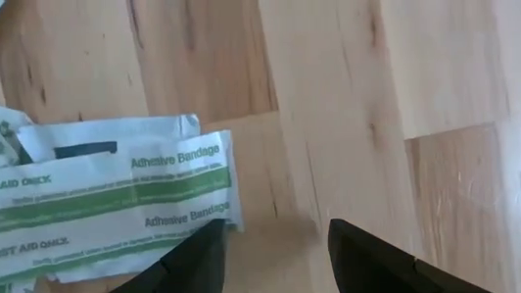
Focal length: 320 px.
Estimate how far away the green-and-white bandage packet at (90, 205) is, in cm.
9.8
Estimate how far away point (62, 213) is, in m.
0.094
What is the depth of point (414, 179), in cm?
11.5
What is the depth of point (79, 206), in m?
0.094
